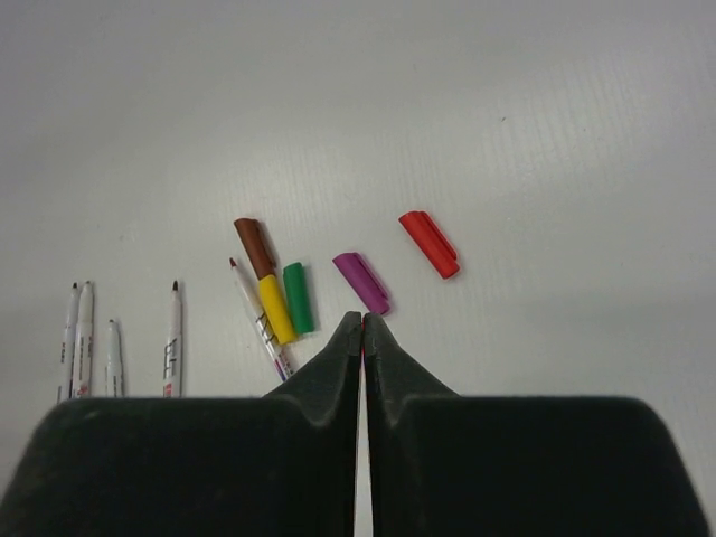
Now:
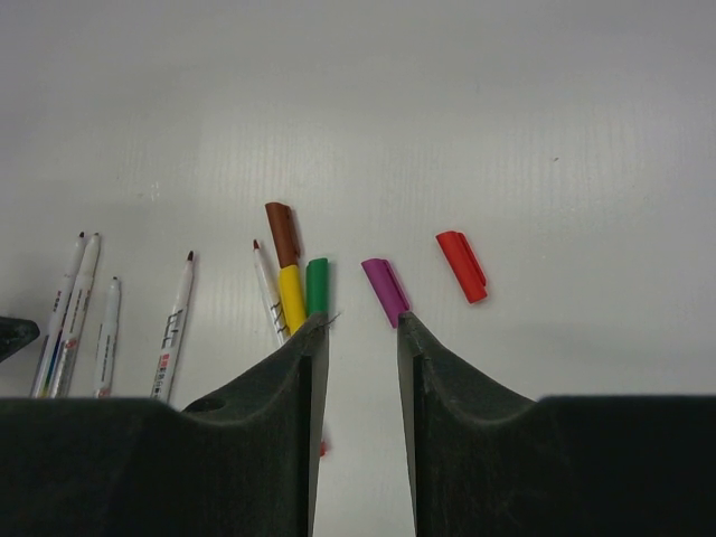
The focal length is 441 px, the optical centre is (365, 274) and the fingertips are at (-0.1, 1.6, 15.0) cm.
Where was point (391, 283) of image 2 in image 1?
[366, 275]
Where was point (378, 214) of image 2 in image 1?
[342, 209]
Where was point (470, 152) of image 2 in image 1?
[419, 130]
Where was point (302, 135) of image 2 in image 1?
[258, 149]
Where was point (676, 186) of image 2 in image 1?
[628, 120]
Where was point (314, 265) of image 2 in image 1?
[289, 271]
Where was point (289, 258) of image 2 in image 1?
[265, 270]
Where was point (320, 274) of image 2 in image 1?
[297, 279]
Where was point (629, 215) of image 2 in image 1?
[586, 160]
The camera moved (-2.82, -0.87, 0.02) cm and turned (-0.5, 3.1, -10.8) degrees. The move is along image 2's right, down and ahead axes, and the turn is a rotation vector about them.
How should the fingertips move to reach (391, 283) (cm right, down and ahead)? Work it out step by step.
Match in image 1: (366, 275)
Lens distortion: small
With the camera's turn undone = (366, 275) rotated by (0.5, -3.1, 10.8) degrees = (342, 269)
Parallax in x = 342 - 391 = -49 px
Pixels from centre = 342 - 365 = -23 px
Depth = (focal length * move right - pixels from centre * move ahead) / parallax = (441 * (-2.82) - (-23) * 0.02) / (-49) = (-1243.62 - (-0.46)) / (-49) = -1243.16 / (-49) = 25.4 cm
Right of the camera = (x - centre x) * depth / focal length = (391 - 365) * 25.4 / 441 = 1.5 cm
Down from the camera = (y - centre y) * depth / focal length = (283 - 274) * 25.4 / 441 = 0.5 cm
Offset = (right, down, depth) - fingertips = (1.5, 0.5, 25.4) - (-0.1, 1.6, 15.0) = (1.6, -1.1, 10.4) cm
Is that point where the fingertips would close? no
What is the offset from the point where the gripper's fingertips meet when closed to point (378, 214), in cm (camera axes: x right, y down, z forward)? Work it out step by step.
Match in image 1: (342, 209)
Lens distortion: small
With the camera's turn undone = (342, 209) rotated by (0.5, -3.1, 10.8) degrees = (331, 199)
Parallax in x = 331 - 378 = -47 px
Pixels from centre = 331 - 365 = -34 px
Depth = (focal length * move right - pixels from centre * move ahead) / parallax = (441 * (-2.82) - (-34) * 0.02) / (-47) = (-1243.62 - (-0.68)) / (-47) = -1242.94 / (-47) = 26.4 cm
Right of the camera = (x - centre x) * depth / focal length = (378 - 365) * 26.4 / 441 = 0.8 cm
Down from the camera = (y - centre y) * depth / focal length = (214 - 274) * 26.4 / 441 = -3.6 cm
Offset = (right, down, depth) - fingertips = (0.8, -3.6, 26.4) - (-0.1, 1.6, 15.0) = (0.9, -5.2, 11.4) cm
Is that point where the fingertips would close? no
